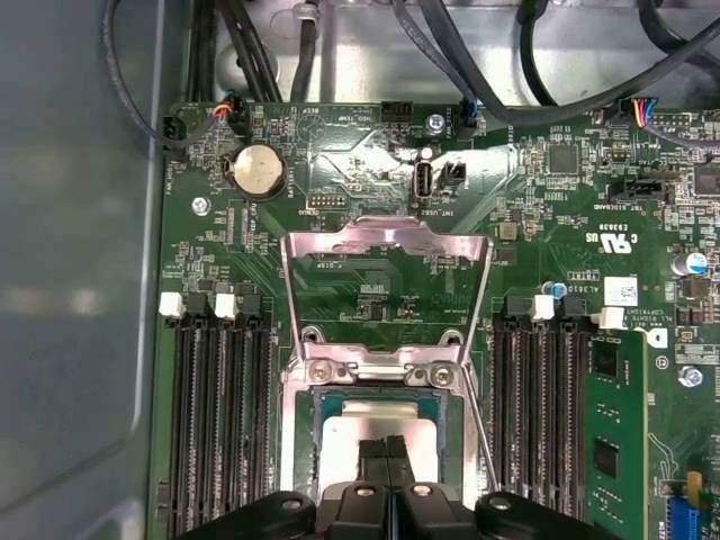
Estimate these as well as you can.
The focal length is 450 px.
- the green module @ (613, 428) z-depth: 15.2 cm
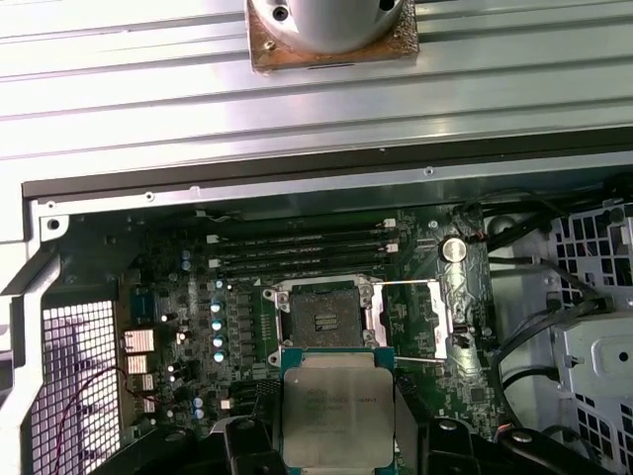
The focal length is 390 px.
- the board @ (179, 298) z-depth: 33.6 cm
